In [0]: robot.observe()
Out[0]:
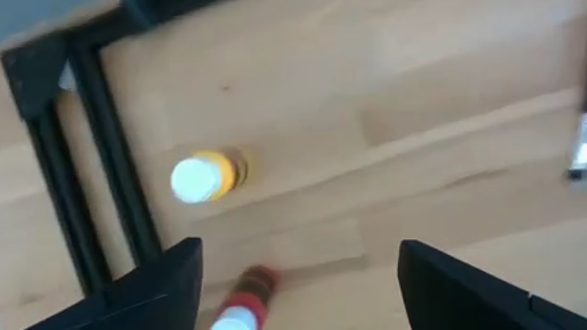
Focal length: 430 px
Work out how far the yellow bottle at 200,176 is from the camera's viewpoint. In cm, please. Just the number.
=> 25.1
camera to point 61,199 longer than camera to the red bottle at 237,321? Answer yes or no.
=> yes
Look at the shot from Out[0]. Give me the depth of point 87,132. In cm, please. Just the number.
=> 35.5
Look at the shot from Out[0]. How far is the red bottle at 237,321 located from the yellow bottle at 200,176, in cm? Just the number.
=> 9.4
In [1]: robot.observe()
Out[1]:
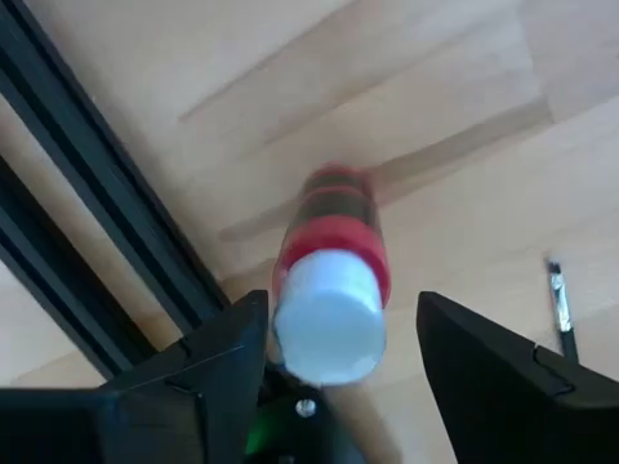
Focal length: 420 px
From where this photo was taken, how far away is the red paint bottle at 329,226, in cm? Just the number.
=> 12.2
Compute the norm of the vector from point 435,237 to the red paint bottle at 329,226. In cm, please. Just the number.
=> 8.6
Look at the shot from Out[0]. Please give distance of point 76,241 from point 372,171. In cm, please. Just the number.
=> 25.2
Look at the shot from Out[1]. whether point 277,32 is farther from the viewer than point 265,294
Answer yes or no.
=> yes
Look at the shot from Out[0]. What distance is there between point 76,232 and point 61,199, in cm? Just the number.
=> 3.1
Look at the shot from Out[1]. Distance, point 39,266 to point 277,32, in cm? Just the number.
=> 14.8
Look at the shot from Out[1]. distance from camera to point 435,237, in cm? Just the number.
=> 19.1
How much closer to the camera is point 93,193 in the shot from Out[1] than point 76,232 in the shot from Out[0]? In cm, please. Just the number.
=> 17.0
